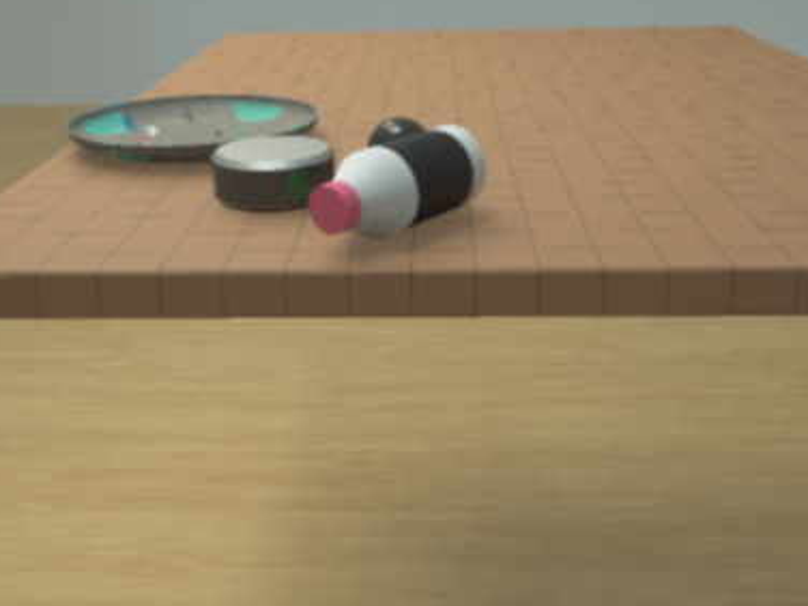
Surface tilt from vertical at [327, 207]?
about 0°
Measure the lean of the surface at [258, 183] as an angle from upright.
about 0°
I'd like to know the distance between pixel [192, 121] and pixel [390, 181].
about 15.6 in
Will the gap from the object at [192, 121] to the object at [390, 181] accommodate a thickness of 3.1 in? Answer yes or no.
yes
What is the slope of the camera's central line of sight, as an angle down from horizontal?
about 22°
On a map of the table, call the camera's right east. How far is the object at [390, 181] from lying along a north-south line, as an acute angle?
about 38°
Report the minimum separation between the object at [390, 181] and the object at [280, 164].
about 1.7 in
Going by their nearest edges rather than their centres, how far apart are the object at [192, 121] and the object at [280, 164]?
about 1.7 in
